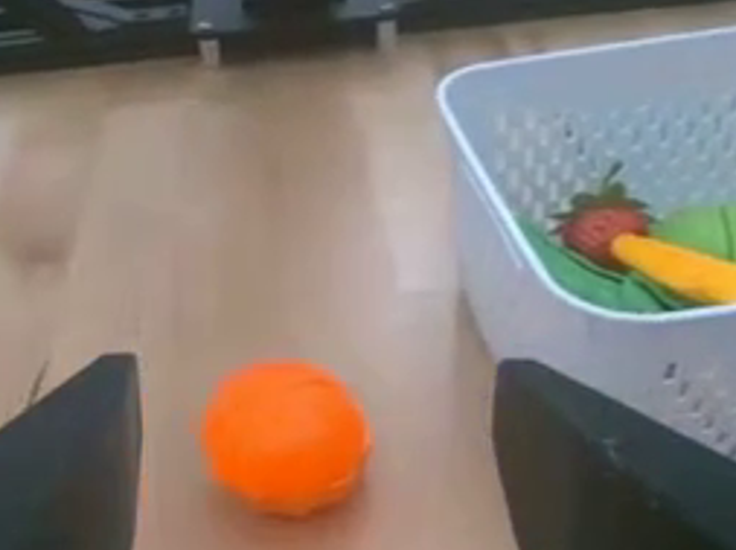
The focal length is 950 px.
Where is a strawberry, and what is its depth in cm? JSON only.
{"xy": [606, 213], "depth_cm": 35.9}
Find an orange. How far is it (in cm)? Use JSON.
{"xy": [283, 420], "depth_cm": 29.2}
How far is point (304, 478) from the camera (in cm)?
28.8
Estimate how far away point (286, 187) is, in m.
0.46
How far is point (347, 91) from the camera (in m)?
0.54
